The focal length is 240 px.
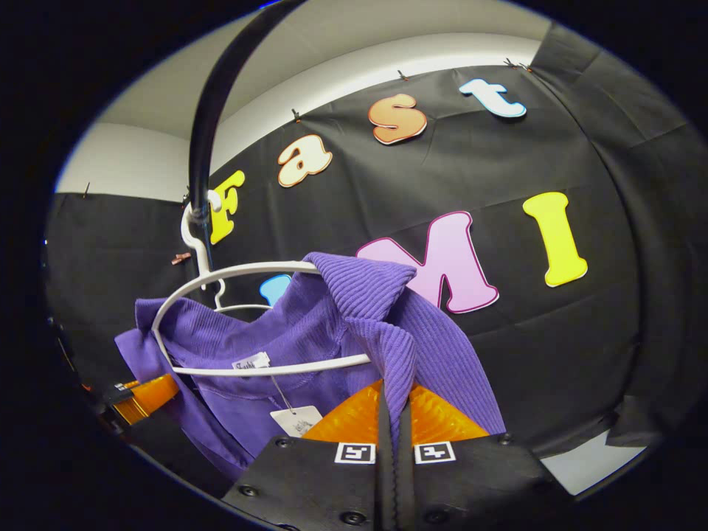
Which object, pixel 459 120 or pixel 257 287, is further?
pixel 257 287

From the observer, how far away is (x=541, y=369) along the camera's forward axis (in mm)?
454

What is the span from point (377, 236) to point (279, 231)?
36.3 cm

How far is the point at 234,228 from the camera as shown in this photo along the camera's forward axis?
887 millimetres

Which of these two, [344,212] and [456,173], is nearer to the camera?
[456,173]

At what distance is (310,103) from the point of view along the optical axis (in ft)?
2.917

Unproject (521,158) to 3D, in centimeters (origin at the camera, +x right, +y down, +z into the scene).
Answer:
(49.0, -38.1, 51.4)

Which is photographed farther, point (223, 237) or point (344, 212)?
point (223, 237)

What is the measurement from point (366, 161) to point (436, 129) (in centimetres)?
27.1

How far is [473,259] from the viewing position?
0.554 m

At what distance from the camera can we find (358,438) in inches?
2.80

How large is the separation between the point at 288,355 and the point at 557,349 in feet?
2.294

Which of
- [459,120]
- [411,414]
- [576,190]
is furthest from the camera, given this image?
[459,120]

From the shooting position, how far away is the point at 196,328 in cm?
20.7

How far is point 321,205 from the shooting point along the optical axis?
2.485 ft

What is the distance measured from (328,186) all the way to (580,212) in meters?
0.810

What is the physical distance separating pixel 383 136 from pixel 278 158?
444 mm

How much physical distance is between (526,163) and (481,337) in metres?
0.603

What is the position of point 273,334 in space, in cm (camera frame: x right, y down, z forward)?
(-6.9, 6.4, 18.4)

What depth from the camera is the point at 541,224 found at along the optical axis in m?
0.478

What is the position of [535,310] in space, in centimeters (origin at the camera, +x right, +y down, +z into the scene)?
(47.2, 13.4, 47.6)

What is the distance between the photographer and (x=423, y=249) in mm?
610

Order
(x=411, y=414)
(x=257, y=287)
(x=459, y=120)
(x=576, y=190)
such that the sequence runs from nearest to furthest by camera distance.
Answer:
(x=411, y=414) → (x=576, y=190) → (x=459, y=120) → (x=257, y=287)
